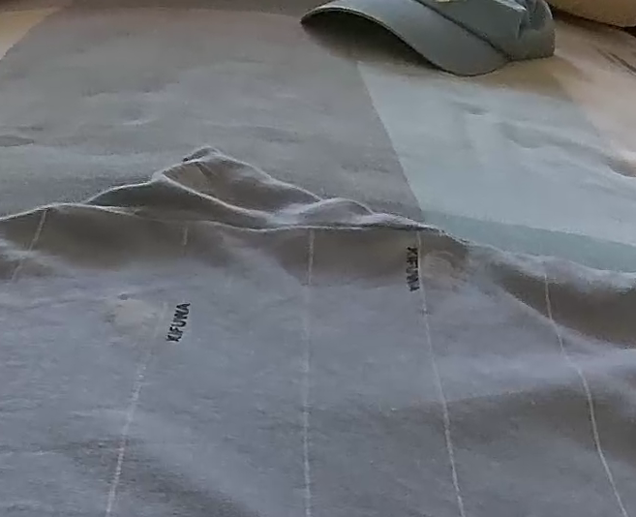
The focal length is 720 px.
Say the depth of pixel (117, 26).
Approximately 53.3 cm.
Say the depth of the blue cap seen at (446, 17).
Approximately 56.5 cm.
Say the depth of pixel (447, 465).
Approximately 18.1 cm.
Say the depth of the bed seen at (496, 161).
Approximately 38.3 cm.
